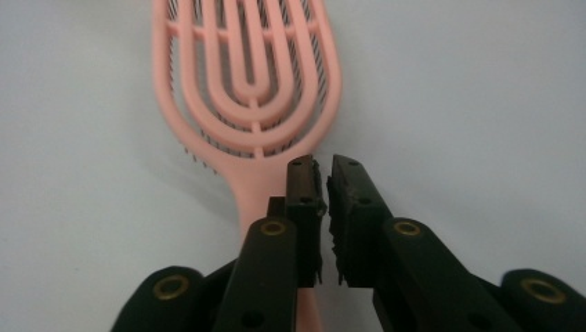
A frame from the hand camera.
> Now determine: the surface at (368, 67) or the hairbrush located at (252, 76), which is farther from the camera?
the surface at (368, 67)
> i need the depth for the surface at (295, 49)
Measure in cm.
about 12.9 cm
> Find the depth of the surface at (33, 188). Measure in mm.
about 126 mm
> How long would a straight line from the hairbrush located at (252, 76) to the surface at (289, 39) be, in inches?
about 1.0 in
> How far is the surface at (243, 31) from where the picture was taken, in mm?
about 130 mm
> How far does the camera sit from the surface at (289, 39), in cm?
about 13.0 cm
